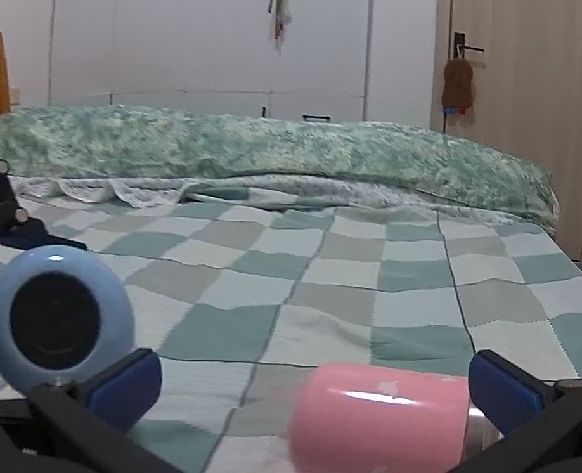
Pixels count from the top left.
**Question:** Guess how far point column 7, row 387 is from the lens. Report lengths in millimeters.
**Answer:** about 335 millimeters

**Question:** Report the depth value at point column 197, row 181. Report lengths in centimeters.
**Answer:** about 99.5 centimeters

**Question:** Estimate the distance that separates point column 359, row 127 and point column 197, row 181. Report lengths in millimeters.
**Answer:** about 407 millimeters

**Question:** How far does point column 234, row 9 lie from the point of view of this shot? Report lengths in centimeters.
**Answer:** about 206.2 centimeters

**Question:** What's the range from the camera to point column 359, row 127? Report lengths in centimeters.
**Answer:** about 110.8 centimeters

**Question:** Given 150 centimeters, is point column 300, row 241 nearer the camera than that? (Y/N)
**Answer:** Y

